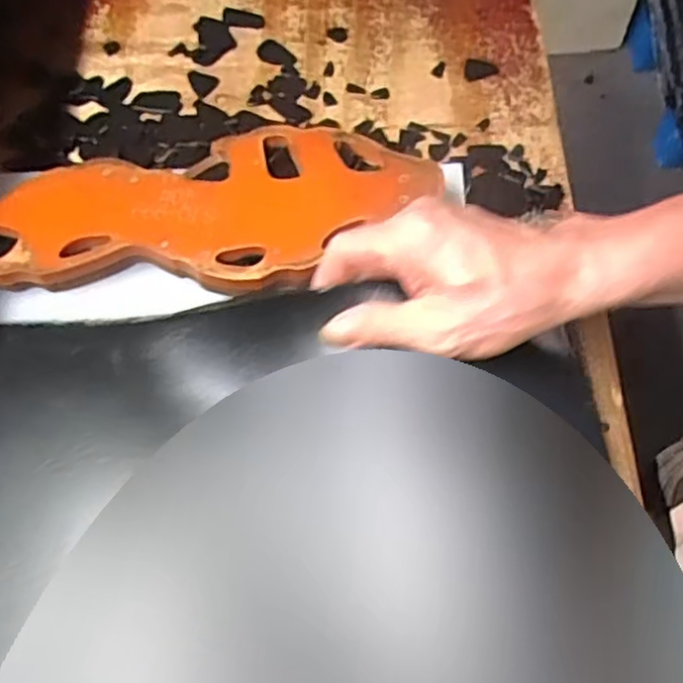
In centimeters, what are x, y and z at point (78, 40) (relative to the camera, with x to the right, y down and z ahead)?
(-21.8, -24.7, 58.0)

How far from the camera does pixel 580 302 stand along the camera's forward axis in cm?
31.8

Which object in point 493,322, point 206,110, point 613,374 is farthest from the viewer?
point 206,110

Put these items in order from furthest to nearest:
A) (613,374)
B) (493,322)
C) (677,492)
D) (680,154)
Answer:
(680,154)
(677,492)
(613,374)
(493,322)

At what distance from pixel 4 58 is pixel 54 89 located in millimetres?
62

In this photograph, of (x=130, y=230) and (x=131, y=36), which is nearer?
(x=130, y=230)

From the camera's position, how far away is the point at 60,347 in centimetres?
40.7

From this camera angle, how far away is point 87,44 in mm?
579

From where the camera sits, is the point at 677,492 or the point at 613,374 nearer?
the point at 613,374

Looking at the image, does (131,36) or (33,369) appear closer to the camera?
(33,369)

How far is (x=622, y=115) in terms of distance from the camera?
66.40 inches

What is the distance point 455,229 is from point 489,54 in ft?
1.000

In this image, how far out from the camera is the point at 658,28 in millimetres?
1511

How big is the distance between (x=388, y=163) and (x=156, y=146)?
19.2cm

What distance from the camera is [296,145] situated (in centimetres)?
44.7

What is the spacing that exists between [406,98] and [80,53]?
0.270 meters

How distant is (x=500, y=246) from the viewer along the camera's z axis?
0.317 m

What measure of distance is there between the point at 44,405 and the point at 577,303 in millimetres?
301

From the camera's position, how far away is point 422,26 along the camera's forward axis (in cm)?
57.5

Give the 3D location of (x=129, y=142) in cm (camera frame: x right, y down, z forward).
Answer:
(-16.0, -14.8, 51.9)

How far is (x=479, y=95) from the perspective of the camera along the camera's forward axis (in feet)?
1.763

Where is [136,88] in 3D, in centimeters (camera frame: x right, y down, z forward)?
(-16.2, -19.8, 54.9)

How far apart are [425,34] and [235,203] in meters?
0.258
